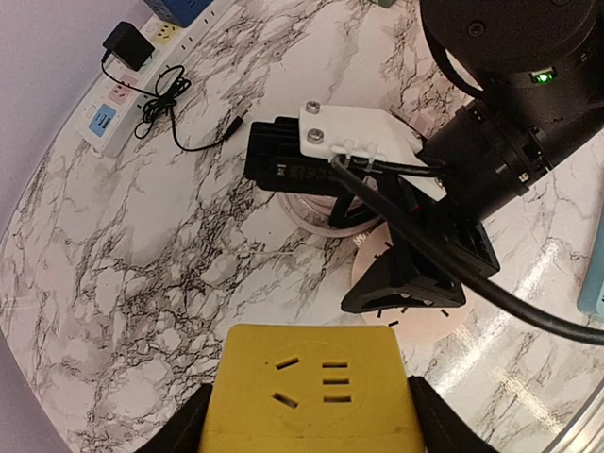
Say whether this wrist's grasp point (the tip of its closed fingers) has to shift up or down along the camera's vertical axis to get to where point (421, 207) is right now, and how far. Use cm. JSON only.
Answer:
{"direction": "up", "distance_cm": 6.6}

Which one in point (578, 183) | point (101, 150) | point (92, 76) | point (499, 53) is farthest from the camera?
point (92, 76)

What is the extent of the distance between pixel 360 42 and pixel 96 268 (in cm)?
38.0

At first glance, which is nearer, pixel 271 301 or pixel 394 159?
pixel 394 159

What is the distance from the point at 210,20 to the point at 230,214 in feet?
0.785

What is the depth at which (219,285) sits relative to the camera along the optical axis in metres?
0.282

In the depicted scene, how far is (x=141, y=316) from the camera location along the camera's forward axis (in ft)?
0.962

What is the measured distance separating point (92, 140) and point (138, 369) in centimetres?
25.8

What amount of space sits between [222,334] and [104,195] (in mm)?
212

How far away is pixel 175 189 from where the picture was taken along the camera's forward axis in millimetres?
300

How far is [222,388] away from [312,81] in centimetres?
28.5

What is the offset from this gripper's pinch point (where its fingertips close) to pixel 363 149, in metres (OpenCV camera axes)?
(0.024, -0.091, 0.046)

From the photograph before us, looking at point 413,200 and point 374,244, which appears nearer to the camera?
point 413,200

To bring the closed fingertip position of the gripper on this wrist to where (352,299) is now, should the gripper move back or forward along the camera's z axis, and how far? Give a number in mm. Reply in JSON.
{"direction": "forward", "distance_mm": 104}

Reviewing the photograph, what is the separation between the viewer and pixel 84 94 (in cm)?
34.9

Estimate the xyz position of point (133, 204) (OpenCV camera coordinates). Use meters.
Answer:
(-0.188, -0.031, 0.308)

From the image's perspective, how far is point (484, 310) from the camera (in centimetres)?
24.2

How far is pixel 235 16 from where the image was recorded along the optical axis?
0.315 metres

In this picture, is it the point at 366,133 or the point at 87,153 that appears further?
the point at 87,153

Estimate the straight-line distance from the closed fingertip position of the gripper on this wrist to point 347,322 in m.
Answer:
0.172

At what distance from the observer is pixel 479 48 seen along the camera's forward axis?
0.075 metres

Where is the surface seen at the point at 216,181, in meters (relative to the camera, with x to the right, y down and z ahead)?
(-0.087, -0.049, 0.293)

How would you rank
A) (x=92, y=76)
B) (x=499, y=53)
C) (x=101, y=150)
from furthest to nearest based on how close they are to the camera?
(x=92, y=76) → (x=101, y=150) → (x=499, y=53)

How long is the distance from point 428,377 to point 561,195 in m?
0.212

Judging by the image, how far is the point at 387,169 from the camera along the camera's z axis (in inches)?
5.66

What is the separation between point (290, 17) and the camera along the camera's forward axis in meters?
0.303

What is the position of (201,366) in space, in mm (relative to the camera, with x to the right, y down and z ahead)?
(-102, 128, 277)
